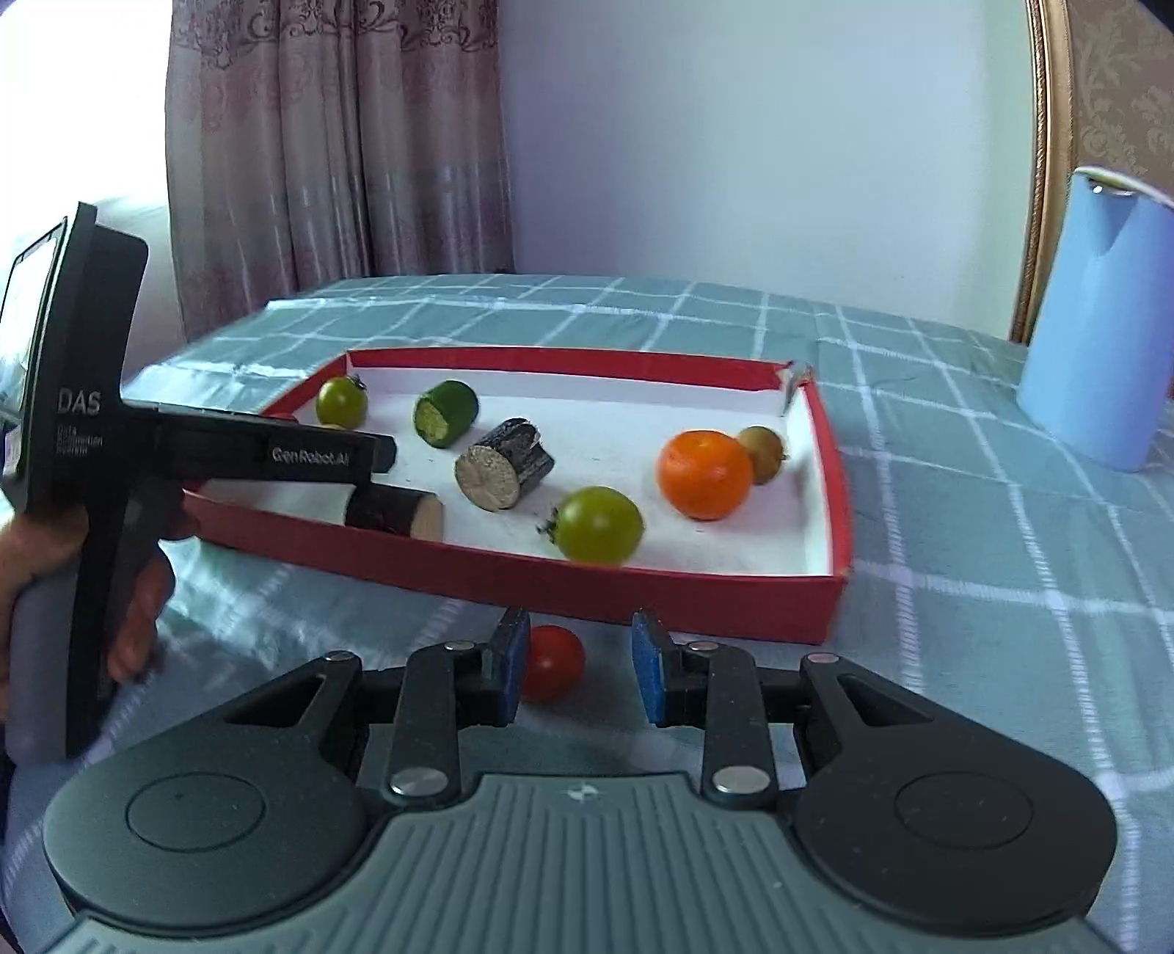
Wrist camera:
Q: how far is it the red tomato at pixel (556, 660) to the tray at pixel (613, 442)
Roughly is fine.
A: Approximately 178 mm.
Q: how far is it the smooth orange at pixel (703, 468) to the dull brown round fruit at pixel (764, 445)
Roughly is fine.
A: Approximately 44 mm.
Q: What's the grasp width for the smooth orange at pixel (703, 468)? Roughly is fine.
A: Approximately 44 mm.
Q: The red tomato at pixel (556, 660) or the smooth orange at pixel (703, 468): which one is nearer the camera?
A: The red tomato.
